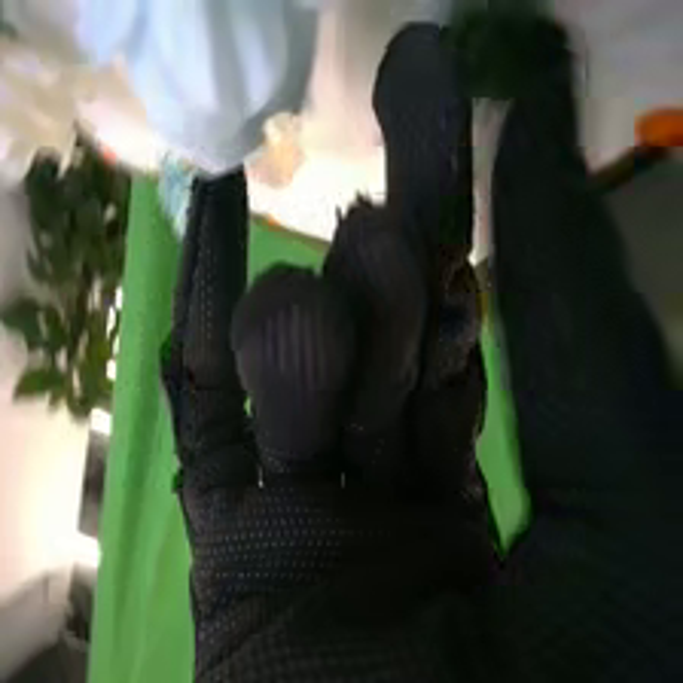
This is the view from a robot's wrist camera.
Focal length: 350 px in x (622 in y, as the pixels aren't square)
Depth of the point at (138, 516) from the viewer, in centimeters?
121.7 centimeters.

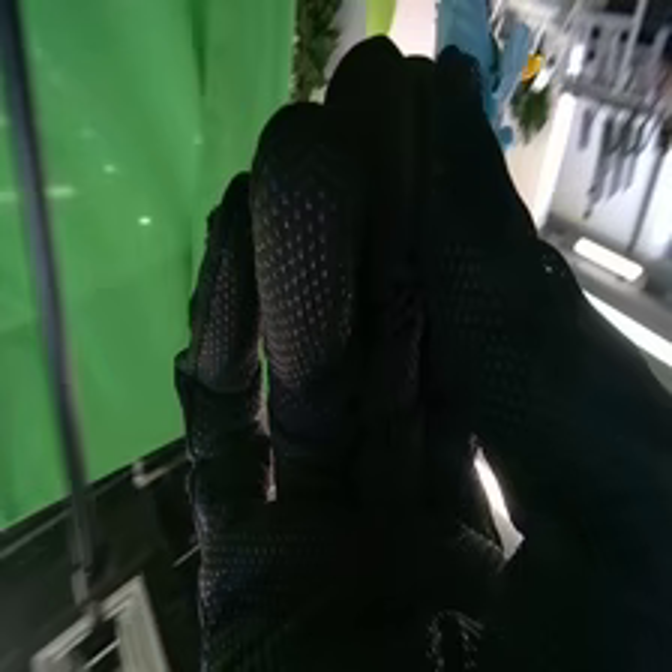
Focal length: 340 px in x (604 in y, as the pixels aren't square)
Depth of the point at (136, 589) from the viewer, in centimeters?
188.8 centimeters.

